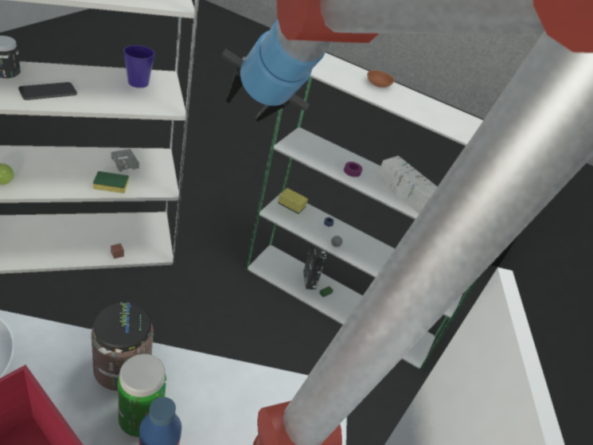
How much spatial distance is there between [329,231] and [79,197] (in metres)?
0.827

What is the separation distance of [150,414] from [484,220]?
1.537 feet

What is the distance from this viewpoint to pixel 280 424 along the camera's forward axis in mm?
663

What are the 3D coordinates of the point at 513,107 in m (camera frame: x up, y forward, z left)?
(0.062, 0.292, -0.117)

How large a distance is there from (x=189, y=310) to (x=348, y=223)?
0.860 meters

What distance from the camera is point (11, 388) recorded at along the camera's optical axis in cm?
67.1

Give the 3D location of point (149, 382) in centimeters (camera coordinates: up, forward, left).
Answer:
(-20.4, 69.1, 18.8)

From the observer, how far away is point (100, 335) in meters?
0.736

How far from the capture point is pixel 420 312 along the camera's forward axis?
0.412 metres

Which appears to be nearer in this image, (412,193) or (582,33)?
(582,33)

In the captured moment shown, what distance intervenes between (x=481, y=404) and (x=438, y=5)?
509 millimetres

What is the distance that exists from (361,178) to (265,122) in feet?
4.441

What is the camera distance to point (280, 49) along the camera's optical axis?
591 millimetres

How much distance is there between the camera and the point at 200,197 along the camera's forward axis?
233.0 cm

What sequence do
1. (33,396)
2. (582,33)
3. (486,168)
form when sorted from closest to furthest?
(582,33)
(486,168)
(33,396)

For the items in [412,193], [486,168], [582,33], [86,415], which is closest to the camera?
[582,33]

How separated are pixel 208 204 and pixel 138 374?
164.2 centimetres

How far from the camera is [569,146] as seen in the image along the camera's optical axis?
28.2 centimetres

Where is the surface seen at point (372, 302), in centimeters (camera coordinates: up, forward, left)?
(-6.6, 44.6, -6.2)

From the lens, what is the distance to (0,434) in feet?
2.325

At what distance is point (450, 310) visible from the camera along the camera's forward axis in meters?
1.720
